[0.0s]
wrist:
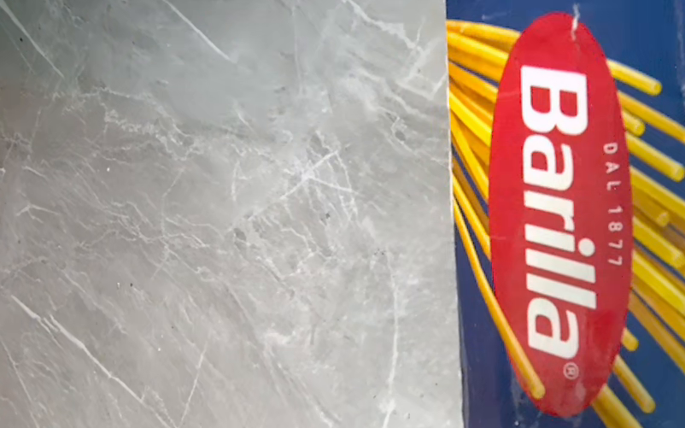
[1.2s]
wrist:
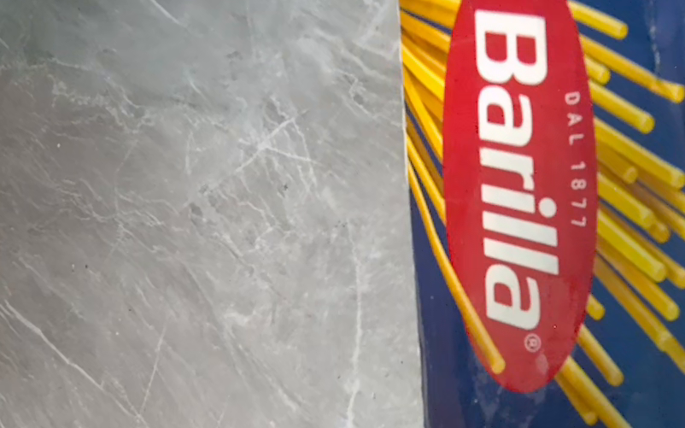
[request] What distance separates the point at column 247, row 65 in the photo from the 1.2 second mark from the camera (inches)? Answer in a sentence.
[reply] The point at column 247, row 65 in the photo from the 1.2 second mark is at a depth of 9 inches.
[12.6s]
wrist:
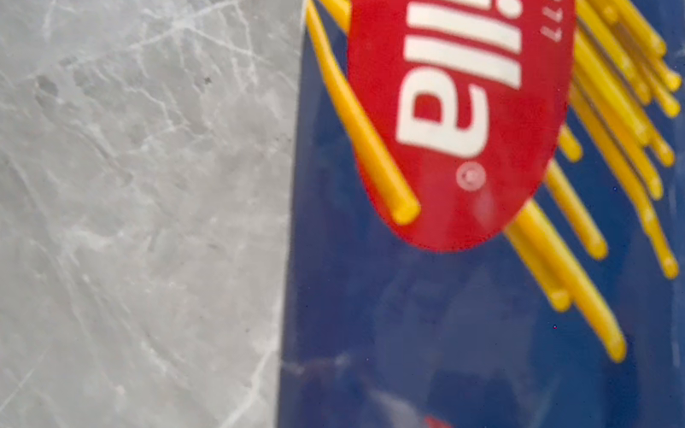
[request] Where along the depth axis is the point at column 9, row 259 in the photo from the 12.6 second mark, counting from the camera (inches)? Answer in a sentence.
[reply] The camera's distance to the point at column 9, row 259 in the photo from the 12.6 second mark comes out to 7 inches.
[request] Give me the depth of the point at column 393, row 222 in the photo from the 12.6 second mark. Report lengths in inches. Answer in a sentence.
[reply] The point at column 393, row 222 in the photo from the 12.6 second mark has a depth from the camera of 3 inches.
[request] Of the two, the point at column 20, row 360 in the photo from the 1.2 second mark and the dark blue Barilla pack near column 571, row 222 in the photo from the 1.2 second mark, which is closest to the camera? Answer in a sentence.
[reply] Measured from the camera, the closer of the point at column 20, row 360 in the photo from the 1.2 second mark and the dark blue Barilla pack near column 571, row 222 in the photo from the 1.2 second mark is the dark blue Barilla pack near column 571, row 222 in the photo from the 1.2 second mark.
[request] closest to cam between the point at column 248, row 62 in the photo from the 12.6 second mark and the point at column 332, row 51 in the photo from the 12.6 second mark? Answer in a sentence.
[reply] Between the point at column 332, row 51 in the photo from the 12.6 second mark and the point at column 248, row 62 in the photo from the 12.6 second mark, the nearer to the camera turns out to be the point at column 332, row 51 in the photo from the 12.6 second mark.
